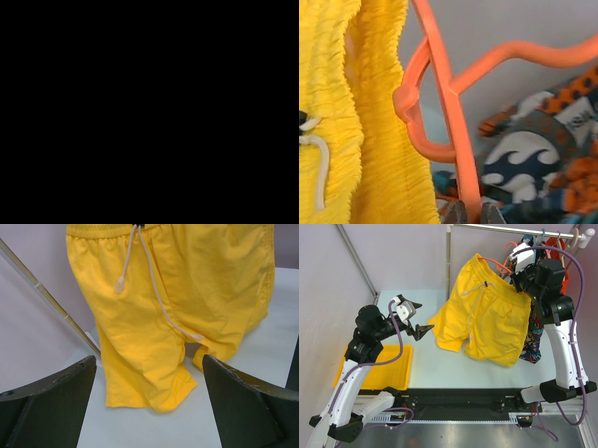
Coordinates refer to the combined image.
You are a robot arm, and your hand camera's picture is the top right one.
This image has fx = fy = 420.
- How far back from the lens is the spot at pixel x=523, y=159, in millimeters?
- 538 millimeters
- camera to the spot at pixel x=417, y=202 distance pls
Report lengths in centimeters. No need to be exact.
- 22 centimeters
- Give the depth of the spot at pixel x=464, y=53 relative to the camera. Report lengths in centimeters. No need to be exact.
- 64 centimeters
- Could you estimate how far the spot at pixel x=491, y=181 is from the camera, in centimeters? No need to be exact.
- 54 centimeters
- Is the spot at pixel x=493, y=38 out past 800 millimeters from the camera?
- no
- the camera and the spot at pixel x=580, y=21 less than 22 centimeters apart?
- no
